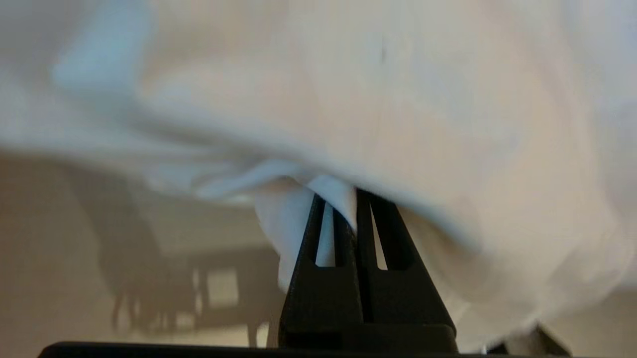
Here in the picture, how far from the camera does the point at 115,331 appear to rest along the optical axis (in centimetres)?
75.0

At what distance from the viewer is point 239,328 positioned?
0.792 m

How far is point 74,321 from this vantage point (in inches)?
28.76

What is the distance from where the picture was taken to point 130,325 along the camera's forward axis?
2.469 feet
